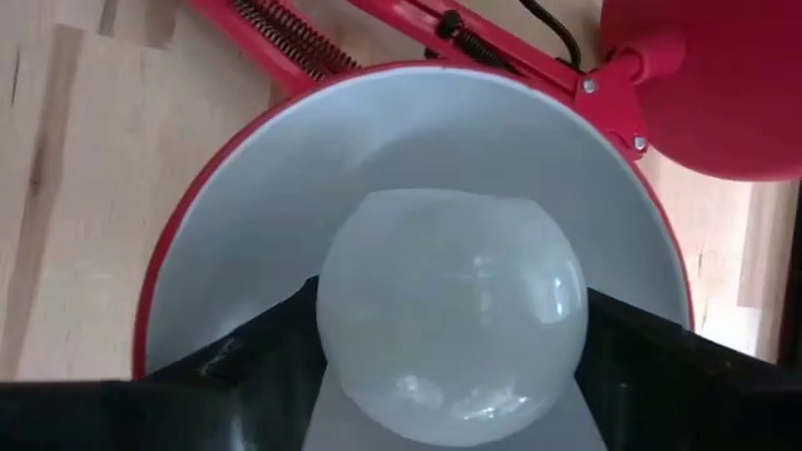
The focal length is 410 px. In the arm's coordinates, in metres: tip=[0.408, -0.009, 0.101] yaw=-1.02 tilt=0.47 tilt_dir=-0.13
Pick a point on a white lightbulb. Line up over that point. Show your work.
White lightbulb: pixel (453, 312)
Going straight down, the gripper lands at: (446, 296)
Gap right in the image ≈ -0.011 m
Gap up in the image ≈ 0.002 m
Image right, in the arm's axes = (cos(yaw), sin(yaw)) = (cos(-1.02), sin(-1.02)) = (0.523, -0.852)
Image up, in the arm's axes = (-sin(yaw), cos(yaw)) = (0.852, 0.523)
Move = gap right × image right + gap up × image up = -0.011 × (0.523, -0.852) + 0.002 × (0.852, 0.523) = (-0.004, 0.010) m
Goal = tip + move = (0.408, -0.009) + (-0.004, 0.010) = (0.404, 0.001) m
Distance to move = √((-0.004)² + 0.010²) = 0.011 m
Lined up to begin with (within 0.02 m)? 0.011 < 0.02, so yes
